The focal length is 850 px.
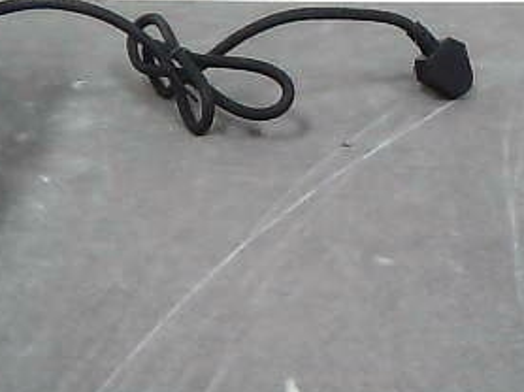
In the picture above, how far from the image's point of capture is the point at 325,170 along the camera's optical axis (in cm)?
46.2

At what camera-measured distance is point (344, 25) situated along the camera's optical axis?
0.678 meters

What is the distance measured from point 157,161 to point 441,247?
0.551ft

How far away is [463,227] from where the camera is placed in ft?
1.335

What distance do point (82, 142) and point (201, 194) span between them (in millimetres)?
94

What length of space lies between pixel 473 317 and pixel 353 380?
0.215 ft

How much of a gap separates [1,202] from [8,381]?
14.1 centimetres

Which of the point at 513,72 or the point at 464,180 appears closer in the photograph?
the point at 464,180

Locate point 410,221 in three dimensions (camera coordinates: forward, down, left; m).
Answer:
(0.411, 0.012, -0.072)

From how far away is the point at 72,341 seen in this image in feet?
1.080

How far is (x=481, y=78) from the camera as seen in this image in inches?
22.65

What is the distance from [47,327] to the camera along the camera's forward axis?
0.338 m

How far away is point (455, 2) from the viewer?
0.728 metres

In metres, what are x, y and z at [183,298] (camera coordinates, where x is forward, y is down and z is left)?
(0.356, 0.043, 0.033)

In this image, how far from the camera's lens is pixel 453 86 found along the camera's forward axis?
540mm

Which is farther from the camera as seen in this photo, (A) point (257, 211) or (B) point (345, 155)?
(B) point (345, 155)

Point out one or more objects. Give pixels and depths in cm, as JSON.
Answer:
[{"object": "table", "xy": [293, 206], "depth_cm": 42.5}]
